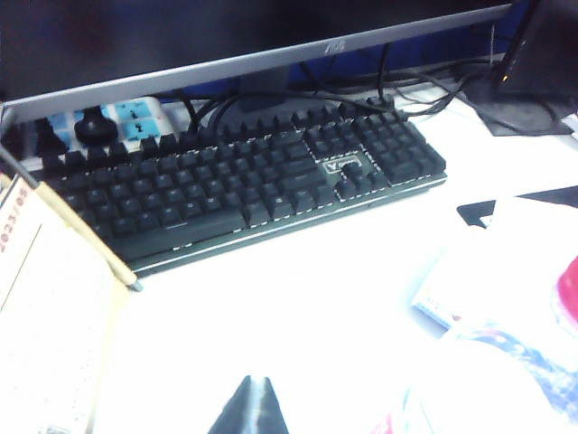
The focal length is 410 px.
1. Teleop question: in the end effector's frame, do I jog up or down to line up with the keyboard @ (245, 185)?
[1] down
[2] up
[1] down
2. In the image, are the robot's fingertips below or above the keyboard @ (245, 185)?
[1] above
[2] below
[2] below
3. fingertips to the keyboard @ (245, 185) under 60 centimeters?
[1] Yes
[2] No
[1] Yes
